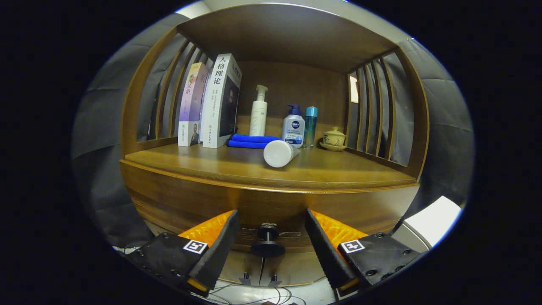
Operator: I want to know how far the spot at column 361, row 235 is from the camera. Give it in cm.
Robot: 7.7 centimetres
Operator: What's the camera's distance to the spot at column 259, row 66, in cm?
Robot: 41.2 centimetres
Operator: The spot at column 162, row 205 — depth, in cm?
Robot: 13.8 centimetres
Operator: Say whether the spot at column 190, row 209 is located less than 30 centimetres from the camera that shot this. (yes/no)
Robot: Yes
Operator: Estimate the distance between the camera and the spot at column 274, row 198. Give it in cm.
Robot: 13.7 centimetres
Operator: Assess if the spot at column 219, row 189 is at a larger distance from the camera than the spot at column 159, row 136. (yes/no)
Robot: No
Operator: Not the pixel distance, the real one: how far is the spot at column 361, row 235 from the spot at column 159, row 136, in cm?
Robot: 38.6 centimetres
